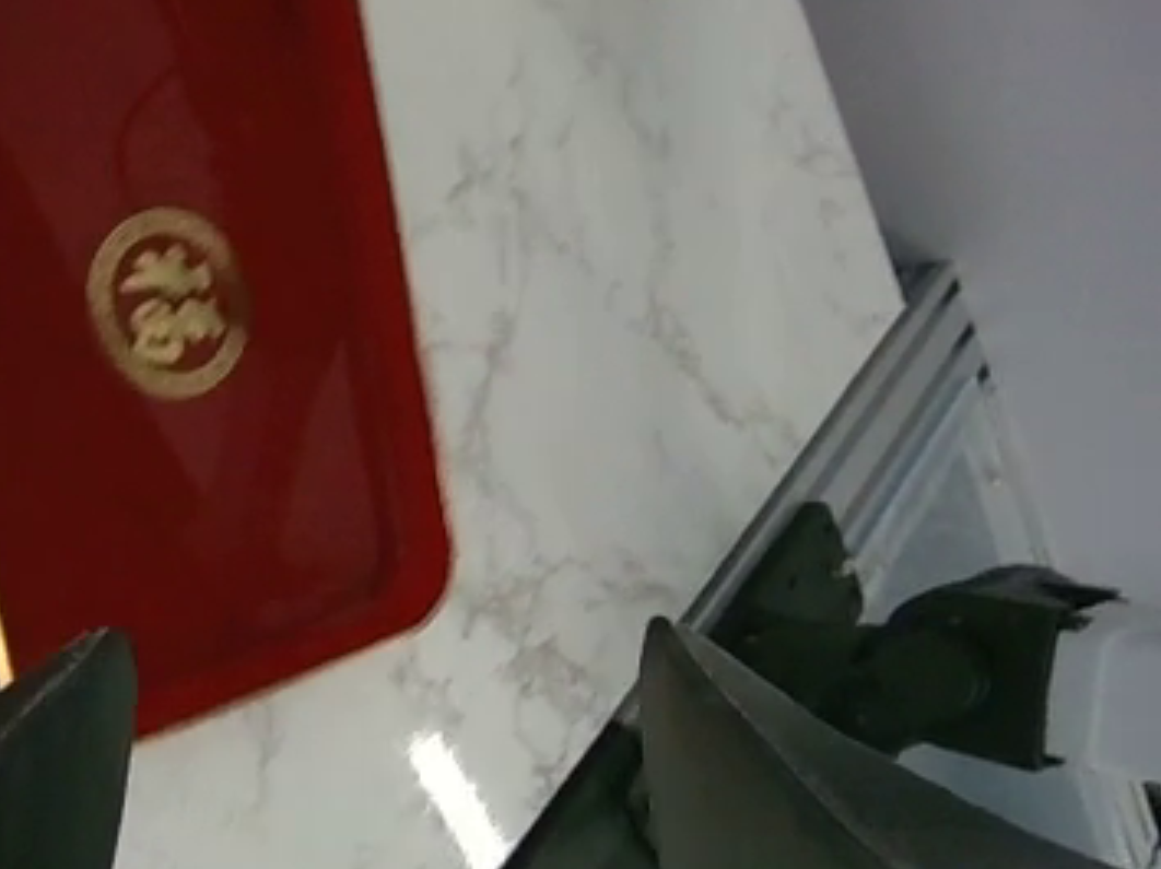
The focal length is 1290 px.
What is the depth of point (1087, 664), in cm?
45.0
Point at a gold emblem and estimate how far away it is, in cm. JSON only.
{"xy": [165, 290], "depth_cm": 38.5}
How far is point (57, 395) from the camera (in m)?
0.36
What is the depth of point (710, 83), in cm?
58.1
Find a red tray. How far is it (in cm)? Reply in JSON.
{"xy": [122, 60], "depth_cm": 37.6}
